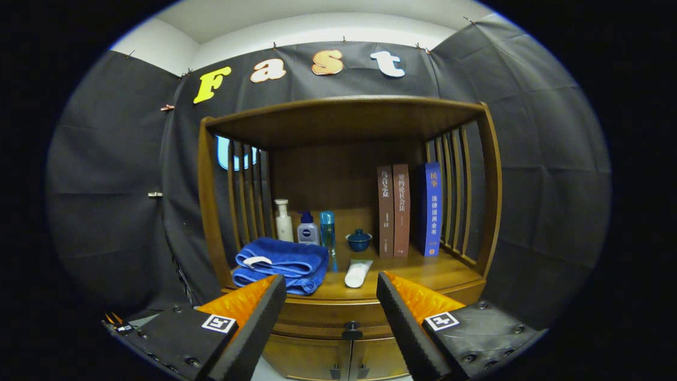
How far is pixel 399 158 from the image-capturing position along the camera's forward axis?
615 mm

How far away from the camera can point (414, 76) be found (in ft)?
3.233

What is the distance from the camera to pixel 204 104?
3.249 feet

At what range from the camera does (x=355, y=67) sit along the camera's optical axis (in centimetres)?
98.6

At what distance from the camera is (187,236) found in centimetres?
103.1

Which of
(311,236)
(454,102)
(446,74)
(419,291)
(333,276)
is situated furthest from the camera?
(446,74)

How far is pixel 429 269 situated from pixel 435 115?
36.9 cm

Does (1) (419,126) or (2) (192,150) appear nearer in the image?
(1) (419,126)

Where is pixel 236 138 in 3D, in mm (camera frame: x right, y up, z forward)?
(-244, 147, 415)

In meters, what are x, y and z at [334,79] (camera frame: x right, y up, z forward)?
(-0.017, 0.754, 0.987)

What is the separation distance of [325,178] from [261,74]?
1.006 metres

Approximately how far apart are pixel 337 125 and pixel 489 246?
422mm

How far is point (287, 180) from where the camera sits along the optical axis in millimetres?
642

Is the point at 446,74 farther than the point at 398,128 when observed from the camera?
Yes

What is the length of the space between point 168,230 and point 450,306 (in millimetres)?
1643

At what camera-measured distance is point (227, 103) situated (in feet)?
3.251

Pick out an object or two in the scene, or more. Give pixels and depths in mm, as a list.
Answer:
- folded blue towel (283, 264): 345 mm
- dark knob (352, 331): 263 mm
- small blue lidded bowl (358, 239): 517 mm
- white tube (357, 273): 381 mm
- countertop (422, 272): 357 mm

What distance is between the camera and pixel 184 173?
3.304 ft
